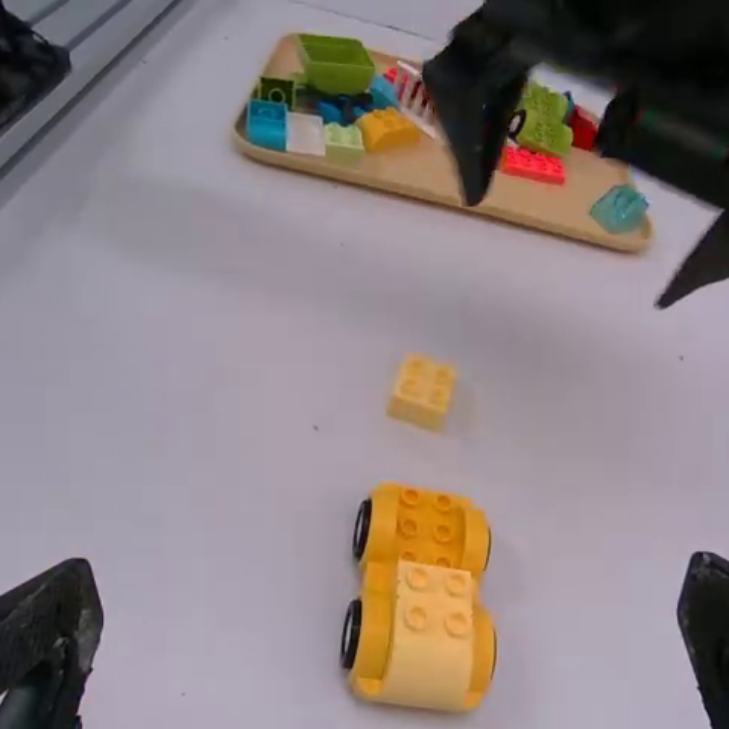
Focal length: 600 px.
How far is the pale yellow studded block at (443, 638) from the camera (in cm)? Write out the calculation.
Physical span ≈ 3.1 cm
Edge pixels: (392, 631), (472, 643)
Span in pixels = √((472 − 392)² + (643 − 631)²) = 81 px
Depth = focal length × physical span / span in pixels = 600 × 3.1 / 81 = 23.0 cm
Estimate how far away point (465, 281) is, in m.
0.44
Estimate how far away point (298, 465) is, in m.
0.31
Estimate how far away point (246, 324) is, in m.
0.36
